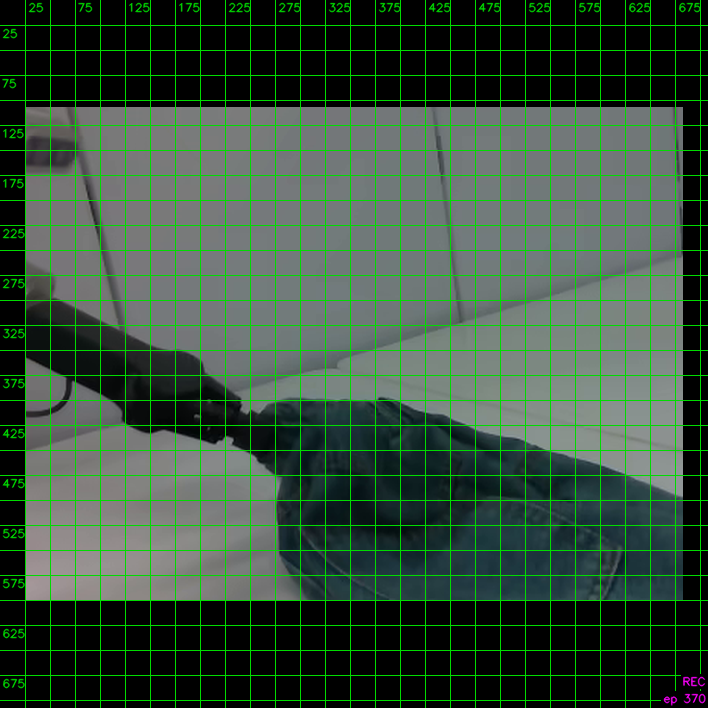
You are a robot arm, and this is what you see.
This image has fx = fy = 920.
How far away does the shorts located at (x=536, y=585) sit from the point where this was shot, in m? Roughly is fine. 0.43 meters
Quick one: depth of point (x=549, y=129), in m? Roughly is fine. 1.09 meters
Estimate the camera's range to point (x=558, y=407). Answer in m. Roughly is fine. 0.72 meters
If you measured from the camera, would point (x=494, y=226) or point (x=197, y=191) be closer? point (x=197, y=191)
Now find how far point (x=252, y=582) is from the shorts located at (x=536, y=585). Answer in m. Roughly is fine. 0.16 meters
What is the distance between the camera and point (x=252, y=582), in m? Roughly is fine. 0.51 meters
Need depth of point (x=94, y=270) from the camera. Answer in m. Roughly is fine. 0.86 meters
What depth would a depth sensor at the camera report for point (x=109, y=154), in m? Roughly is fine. 0.85 meters
